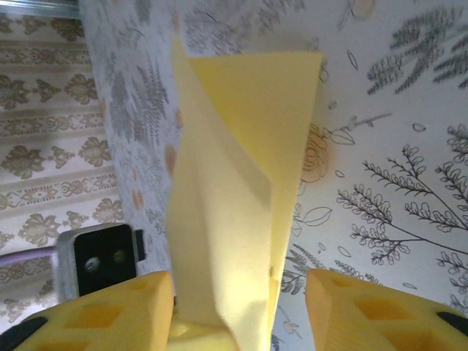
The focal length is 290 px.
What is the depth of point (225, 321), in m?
0.13
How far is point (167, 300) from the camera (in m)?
0.09
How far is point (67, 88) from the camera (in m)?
0.62
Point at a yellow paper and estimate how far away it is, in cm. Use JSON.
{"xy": [246, 104], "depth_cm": 13.0}
